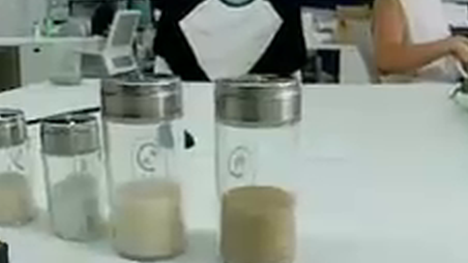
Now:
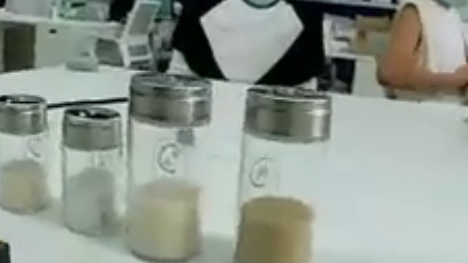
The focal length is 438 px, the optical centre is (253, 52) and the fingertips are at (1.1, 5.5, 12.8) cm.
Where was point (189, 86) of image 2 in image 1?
[158, 81]
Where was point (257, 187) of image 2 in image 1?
[236, 177]
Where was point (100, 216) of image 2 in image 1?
[86, 221]
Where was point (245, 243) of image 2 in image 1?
[228, 234]
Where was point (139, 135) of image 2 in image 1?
[116, 136]
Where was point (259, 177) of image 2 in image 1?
[237, 166]
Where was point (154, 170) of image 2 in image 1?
[133, 170]
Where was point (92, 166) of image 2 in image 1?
[73, 172]
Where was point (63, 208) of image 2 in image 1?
[50, 217]
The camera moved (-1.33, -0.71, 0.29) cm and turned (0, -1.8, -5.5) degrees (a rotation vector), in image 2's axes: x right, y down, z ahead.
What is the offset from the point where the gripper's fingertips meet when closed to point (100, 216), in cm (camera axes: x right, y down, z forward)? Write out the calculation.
In image 1: (86, 221)
Lens distortion: too large to triangulate
Depth ≈ 28.4 cm
Right of the camera ≈ -10.9 cm
Down from the camera ≈ 11.7 cm
Offset = (right, down, depth) - fingertips = (-10.9, 11.7, 28.4) - (1.1, 5.5, 12.8) = (-12.0, 6.2, 15.6) cm
Would closing now pinch that exact spot? no
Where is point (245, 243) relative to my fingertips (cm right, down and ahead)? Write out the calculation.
In image 1: (228, 234)
Lens distortion: too large to triangulate
Depth ≈ 26.1 cm
Right of the camera ≈ -0.5 cm
Down from the camera ≈ 12.2 cm
Offset = (right, down, depth) - fingertips = (-0.5, 12.2, 26.1) - (1.1, 5.5, 12.8) = (-1.6, 6.7, 13.3) cm
Would closing now pinch that exact spot? no
